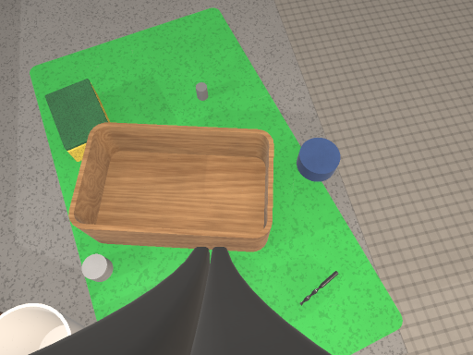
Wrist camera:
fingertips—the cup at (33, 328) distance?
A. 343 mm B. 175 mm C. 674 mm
A.
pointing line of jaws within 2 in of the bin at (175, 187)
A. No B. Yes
A.
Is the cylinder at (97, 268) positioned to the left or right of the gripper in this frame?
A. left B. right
A.
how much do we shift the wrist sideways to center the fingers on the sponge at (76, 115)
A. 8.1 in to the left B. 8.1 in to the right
A.
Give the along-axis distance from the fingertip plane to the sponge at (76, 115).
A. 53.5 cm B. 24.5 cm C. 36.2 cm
C.
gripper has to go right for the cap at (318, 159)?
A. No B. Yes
B.
